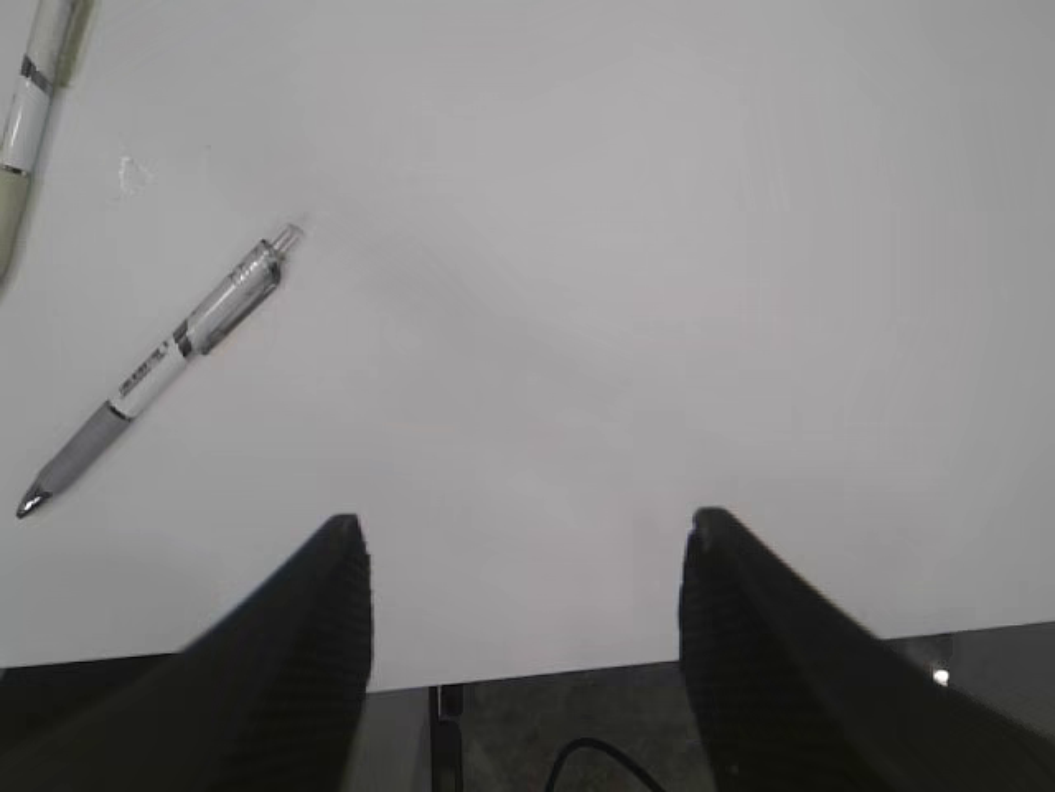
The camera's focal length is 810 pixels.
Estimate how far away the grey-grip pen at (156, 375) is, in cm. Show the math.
Actual size ≈ 15.0 cm
Endpoints: (17, 515), (300, 232)
Size in the image = √((300 - 17)² + (515 - 232)²) = 400 px
Depth = focal length × actual size / size in the image = 810 × 15.0 / 400 = 30.4 cm
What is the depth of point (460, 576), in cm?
33.5
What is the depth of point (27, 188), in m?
0.30
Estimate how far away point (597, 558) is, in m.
0.34
